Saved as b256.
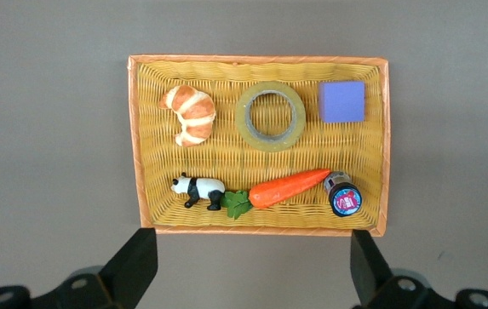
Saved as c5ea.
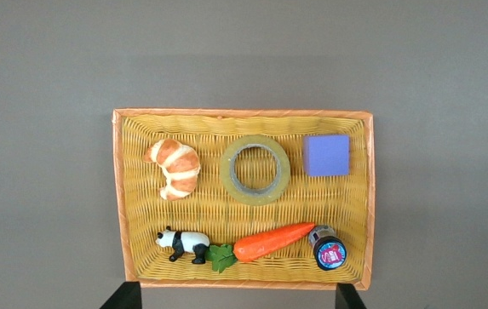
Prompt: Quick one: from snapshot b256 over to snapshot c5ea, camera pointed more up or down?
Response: up

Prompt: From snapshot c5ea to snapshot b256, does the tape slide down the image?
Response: no

